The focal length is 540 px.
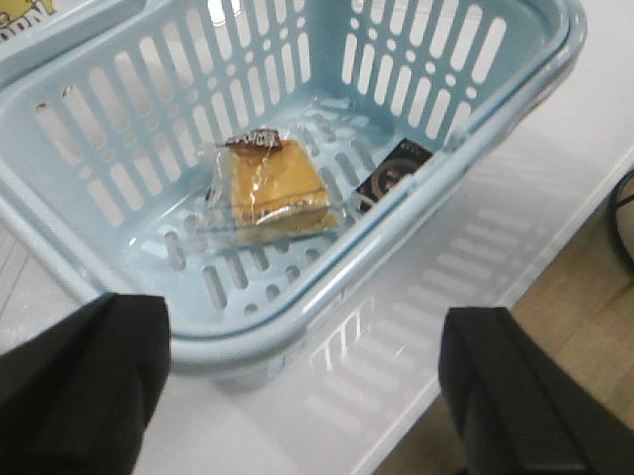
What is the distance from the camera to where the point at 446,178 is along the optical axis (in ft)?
0.815

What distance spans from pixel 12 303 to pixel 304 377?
0.229m

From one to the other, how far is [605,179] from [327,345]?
28.3 cm

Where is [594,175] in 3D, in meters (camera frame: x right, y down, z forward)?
(0.240, -0.054, 0.472)

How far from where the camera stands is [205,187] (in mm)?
461

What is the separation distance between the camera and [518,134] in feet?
1.625

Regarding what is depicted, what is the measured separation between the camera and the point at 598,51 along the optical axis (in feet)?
1.795

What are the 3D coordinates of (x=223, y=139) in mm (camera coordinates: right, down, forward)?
(-79, -82, 453)

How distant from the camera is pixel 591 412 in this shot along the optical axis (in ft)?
0.261

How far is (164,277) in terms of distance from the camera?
418 millimetres

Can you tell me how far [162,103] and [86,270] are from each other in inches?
7.45

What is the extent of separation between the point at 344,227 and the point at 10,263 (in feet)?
0.875

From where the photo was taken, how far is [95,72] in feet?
1.061

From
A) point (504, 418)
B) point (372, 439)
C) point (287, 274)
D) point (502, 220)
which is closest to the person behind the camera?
point (504, 418)

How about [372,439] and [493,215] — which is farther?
[493,215]

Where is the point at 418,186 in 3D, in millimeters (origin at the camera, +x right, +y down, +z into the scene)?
(46, -24, 247)

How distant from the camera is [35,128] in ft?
1.030

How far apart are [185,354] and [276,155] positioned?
235 mm

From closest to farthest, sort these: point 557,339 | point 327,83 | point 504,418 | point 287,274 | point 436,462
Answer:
point 504,418 → point 287,274 → point 327,83 → point 436,462 → point 557,339

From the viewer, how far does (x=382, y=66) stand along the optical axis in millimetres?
470

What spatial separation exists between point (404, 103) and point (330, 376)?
23.1cm

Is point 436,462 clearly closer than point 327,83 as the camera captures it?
No

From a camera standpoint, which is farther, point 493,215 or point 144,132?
point 493,215
